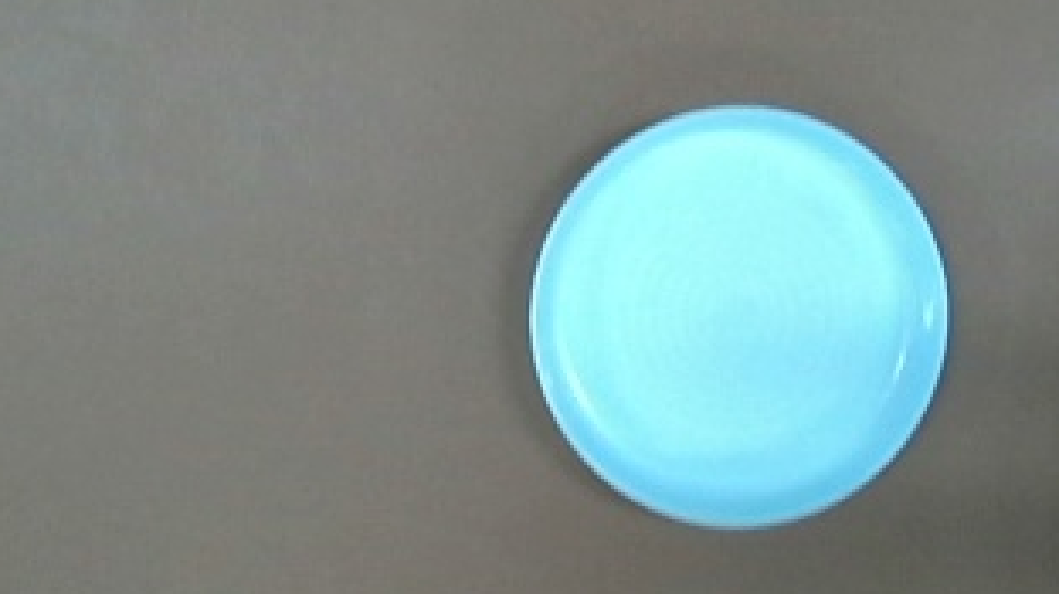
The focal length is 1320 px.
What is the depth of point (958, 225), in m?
0.61
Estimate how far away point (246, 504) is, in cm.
59.5
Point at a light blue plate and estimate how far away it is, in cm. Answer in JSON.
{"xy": [741, 286], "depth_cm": 59.7}
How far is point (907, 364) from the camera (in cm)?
59.5
